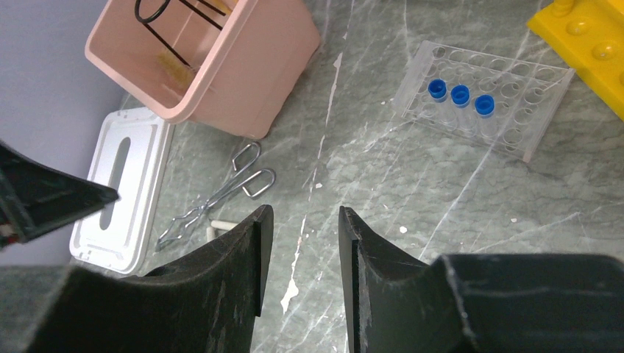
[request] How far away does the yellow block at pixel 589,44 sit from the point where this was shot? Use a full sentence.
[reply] The yellow block at pixel 589,44 has a depth from the camera of 27.0 cm.
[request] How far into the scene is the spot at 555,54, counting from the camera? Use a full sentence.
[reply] The distance from the camera to the spot at 555,54 is 29.3 cm.
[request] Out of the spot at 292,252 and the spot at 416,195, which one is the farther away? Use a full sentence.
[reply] From the camera's viewpoint, the farther of the spot at 292,252 and the spot at 416,195 is the spot at 292,252.
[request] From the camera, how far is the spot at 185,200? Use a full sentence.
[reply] Relative to the camera, the spot at 185,200 sits at a depth of 49.2 cm.
